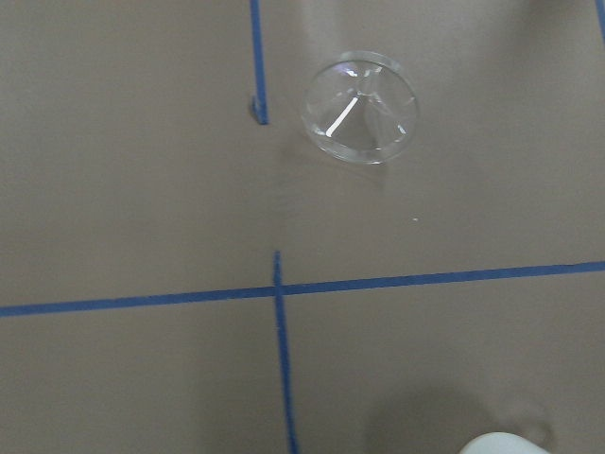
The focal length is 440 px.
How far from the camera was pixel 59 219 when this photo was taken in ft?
1.475

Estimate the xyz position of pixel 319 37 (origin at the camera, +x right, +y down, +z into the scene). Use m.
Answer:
(0.018, -0.213, 0.488)

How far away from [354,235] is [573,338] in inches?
9.43

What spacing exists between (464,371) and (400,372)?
6.3 centimetres

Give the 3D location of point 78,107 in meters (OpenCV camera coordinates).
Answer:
(-0.240, -0.131, 0.470)

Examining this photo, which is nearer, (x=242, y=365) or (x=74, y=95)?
(x=242, y=365)

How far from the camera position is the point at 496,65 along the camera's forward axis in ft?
1.593

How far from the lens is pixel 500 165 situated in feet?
1.530

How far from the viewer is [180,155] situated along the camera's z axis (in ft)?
1.518

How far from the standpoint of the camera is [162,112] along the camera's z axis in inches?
18.54

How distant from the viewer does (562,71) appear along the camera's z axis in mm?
486

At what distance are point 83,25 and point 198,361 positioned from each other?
38.8cm

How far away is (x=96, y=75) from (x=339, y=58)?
265 mm

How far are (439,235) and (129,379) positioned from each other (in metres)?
0.338

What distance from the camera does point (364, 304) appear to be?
440mm

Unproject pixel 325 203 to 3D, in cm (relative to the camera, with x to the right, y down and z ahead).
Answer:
(2.4, -2.7, 45.6)

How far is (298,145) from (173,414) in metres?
0.295

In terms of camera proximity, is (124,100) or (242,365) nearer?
(242,365)

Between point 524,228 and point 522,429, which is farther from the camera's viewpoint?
point 524,228

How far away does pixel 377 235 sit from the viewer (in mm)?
451

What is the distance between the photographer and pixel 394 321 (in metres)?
0.437
